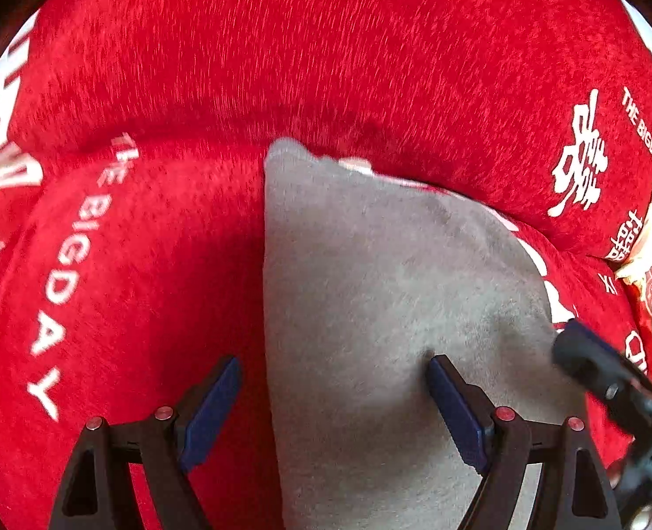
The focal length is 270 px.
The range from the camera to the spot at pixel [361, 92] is 179 mm.
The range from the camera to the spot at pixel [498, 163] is 229 mm.
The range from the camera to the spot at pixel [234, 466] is 99 mm.
